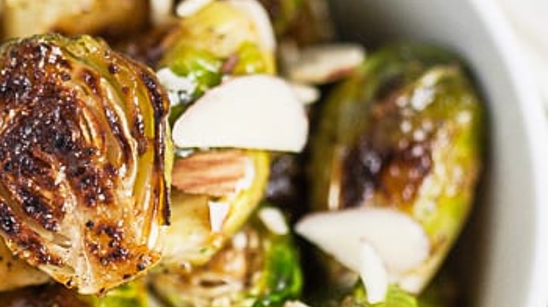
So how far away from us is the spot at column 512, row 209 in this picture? ~14.7 in
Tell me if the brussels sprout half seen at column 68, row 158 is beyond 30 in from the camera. no
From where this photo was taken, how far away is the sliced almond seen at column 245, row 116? ~14.2 in
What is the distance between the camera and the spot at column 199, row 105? ~14.1 in
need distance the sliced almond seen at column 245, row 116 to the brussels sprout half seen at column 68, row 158 ~1.4 in
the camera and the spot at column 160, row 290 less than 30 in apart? yes
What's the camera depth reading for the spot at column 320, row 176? ~14.9 in
